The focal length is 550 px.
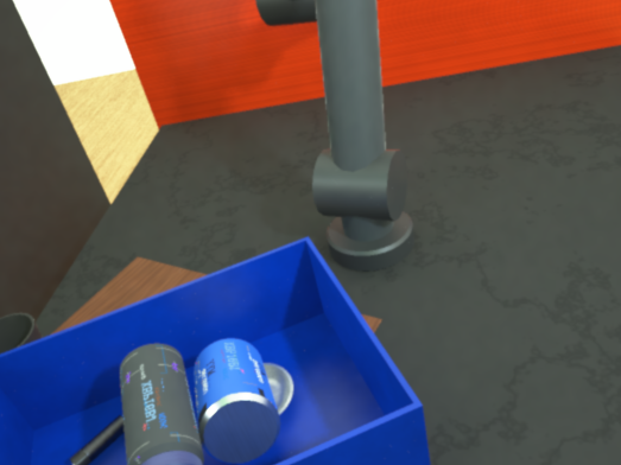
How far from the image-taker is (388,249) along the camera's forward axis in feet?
2.39

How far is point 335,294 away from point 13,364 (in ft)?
1.16

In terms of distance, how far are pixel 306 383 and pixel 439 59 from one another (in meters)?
0.87

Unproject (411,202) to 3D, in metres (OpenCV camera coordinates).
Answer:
(0.158, -0.048, 0.863)

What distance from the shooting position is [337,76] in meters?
0.65

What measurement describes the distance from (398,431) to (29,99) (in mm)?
1159

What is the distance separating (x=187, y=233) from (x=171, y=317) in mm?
320

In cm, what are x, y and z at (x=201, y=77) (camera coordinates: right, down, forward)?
(-25.8, -36.6, 127.2)

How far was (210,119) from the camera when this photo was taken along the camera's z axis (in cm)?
131.8

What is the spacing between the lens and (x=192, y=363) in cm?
66.5

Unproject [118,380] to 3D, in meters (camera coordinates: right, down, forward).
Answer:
(-0.226, 0.174, 0.638)

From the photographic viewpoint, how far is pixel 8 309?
3.555 ft

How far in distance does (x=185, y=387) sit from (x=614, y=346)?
1.433 ft

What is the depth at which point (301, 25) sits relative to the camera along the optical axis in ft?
3.90

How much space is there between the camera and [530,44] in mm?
1192

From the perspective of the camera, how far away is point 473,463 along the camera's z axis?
0.51 m

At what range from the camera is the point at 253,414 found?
1.606ft

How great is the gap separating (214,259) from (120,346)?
25.4 centimetres
